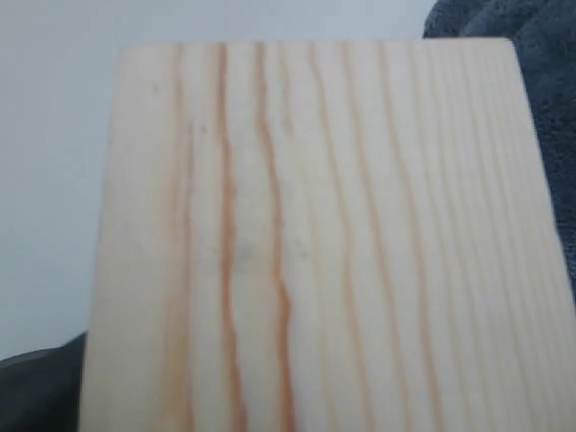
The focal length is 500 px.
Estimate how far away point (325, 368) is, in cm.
6.6
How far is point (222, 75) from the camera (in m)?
0.08
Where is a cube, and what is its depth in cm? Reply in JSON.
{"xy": [325, 274], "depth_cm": 7.0}
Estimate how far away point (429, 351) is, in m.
0.07
